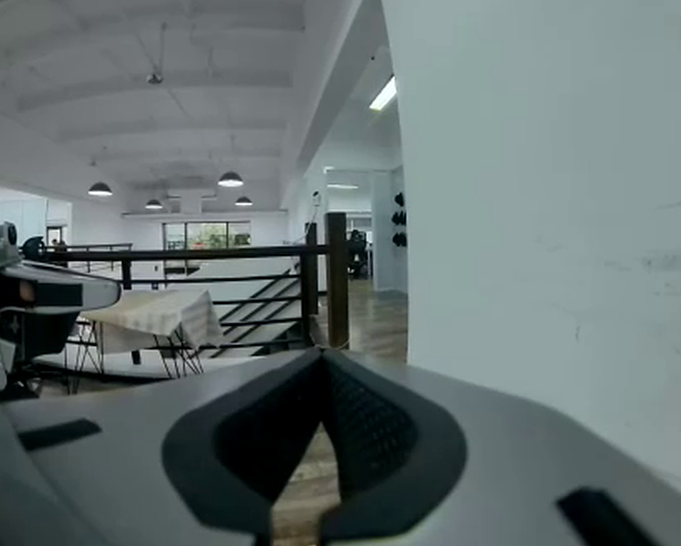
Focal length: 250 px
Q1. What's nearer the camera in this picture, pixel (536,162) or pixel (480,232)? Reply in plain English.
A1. Pixel (536,162), by the look of it.

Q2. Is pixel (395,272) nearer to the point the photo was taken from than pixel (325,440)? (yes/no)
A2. no

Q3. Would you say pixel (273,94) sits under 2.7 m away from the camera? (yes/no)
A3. no

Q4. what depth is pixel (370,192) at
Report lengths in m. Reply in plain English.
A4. Looks like 4.86 m.

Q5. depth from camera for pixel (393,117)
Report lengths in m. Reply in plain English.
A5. The depth is 4.19 m.

